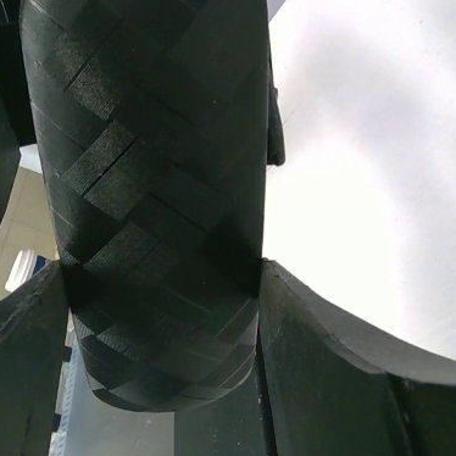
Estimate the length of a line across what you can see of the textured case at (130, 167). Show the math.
Real span ≈ 5.9 cm
Edges: (45, 177), (266, 152)
Span in the image = √((266 − 45)² + (177 − 152)²) = 222 px
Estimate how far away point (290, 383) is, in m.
0.101
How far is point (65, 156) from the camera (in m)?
0.118
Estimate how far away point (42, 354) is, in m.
0.102
